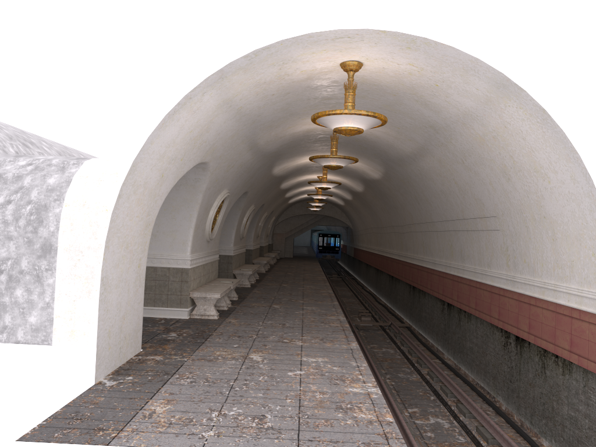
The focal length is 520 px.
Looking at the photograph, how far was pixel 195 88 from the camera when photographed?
224 inches

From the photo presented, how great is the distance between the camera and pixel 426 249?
14.2 m

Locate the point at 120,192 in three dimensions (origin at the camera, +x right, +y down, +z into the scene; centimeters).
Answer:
(-196, -34, 568)

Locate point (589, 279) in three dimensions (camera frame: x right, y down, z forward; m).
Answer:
(3.43, 0.66, 6.06)

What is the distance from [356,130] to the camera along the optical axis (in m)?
6.65

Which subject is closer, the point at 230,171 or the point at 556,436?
the point at 556,436

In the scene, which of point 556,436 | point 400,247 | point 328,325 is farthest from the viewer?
point 400,247

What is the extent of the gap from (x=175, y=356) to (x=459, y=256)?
6731 millimetres

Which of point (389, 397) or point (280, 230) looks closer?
point (389, 397)

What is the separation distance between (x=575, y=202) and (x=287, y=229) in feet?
97.1

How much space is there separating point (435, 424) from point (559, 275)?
121 inches

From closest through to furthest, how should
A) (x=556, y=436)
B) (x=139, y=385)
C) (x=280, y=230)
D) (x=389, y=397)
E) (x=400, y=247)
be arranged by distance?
(x=139, y=385), (x=556, y=436), (x=389, y=397), (x=400, y=247), (x=280, y=230)

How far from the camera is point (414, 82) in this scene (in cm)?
711

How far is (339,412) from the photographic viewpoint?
5.06 metres

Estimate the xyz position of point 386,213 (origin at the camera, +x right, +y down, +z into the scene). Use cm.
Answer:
(329, -36, 1928)

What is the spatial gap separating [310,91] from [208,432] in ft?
17.5

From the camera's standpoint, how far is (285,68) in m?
6.66

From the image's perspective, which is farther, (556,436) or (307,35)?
(556,436)

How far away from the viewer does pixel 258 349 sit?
763cm

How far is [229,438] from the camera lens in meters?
4.31

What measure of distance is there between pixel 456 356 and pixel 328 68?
7.46 m

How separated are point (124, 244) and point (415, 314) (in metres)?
11.4

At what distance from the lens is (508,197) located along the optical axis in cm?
790
